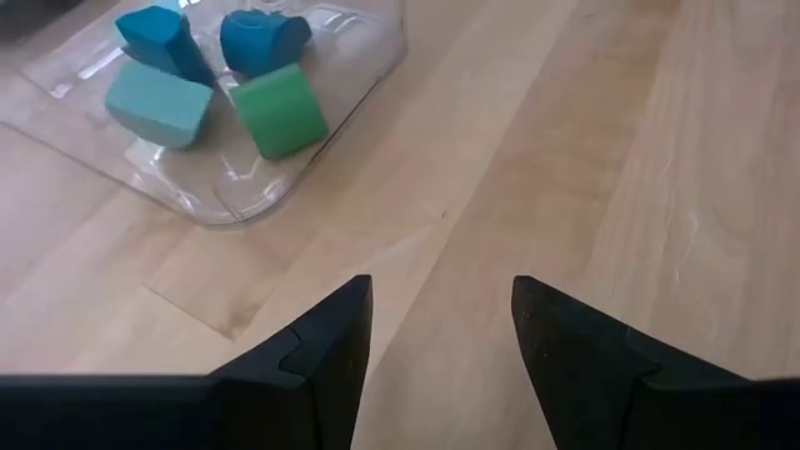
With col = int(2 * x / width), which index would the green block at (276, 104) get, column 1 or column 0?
column 0
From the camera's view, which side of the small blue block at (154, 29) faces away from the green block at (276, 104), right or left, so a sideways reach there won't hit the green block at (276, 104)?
left
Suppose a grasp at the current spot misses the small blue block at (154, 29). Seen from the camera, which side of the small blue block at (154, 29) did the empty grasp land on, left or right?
right
